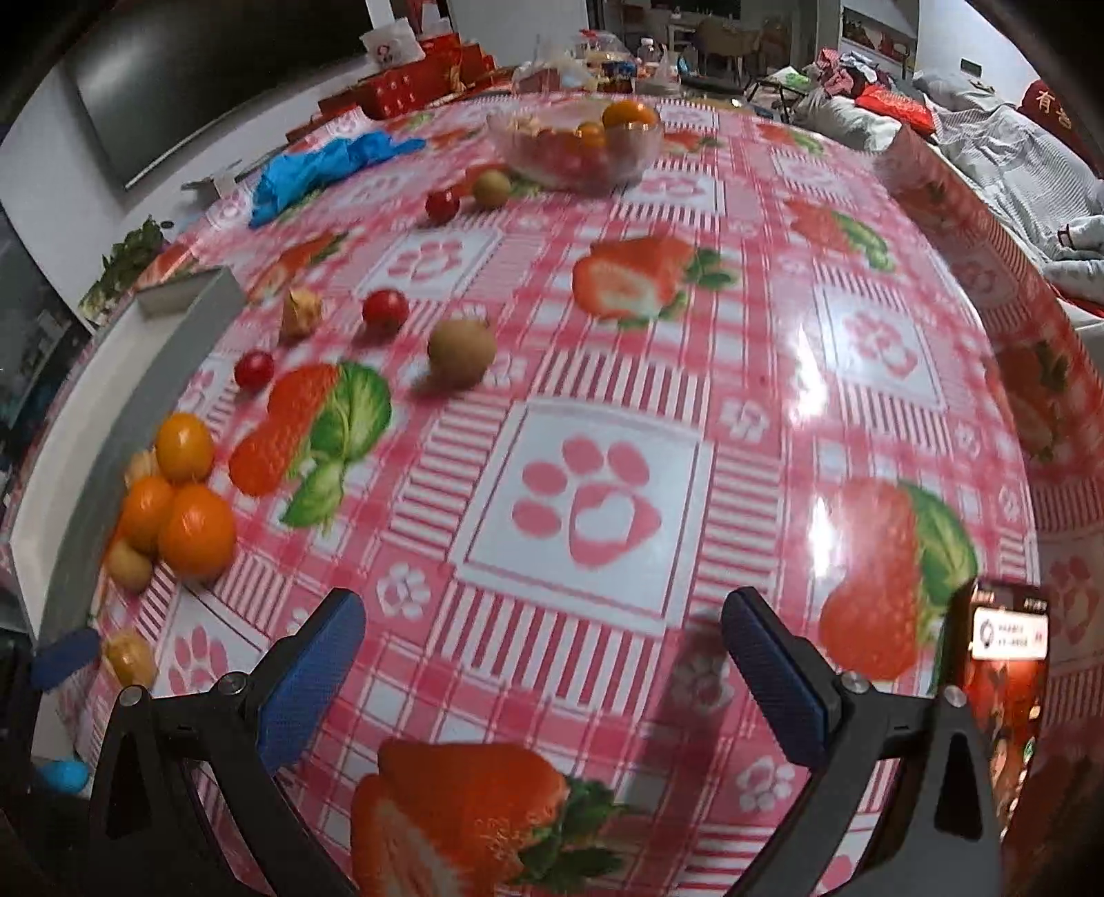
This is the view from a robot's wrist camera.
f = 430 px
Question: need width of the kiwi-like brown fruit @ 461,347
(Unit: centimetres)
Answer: Approximately 2.7 centimetres

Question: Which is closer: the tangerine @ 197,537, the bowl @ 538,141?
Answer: The tangerine

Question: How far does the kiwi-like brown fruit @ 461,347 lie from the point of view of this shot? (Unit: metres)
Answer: Approximately 0.153 metres

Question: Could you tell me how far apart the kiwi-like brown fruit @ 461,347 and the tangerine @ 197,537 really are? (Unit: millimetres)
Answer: Approximately 128 millimetres

